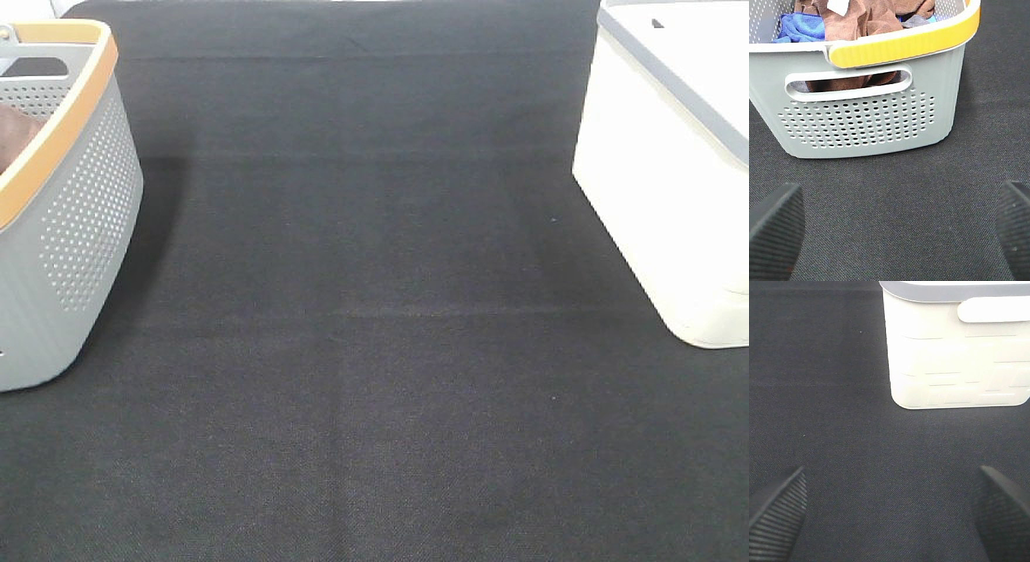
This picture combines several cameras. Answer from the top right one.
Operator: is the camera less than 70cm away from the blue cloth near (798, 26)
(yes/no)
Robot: yes
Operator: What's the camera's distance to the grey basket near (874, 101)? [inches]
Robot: Estimated at 13.5in.
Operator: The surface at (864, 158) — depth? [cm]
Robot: Roughly 43.2cm from the viewpoint.
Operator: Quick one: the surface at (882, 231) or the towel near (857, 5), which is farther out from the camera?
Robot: The towel near (857, 5) sits farther back.
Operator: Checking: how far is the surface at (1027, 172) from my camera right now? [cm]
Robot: Approximately 39.8cm.
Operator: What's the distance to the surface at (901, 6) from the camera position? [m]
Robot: It's about 0.521m away.
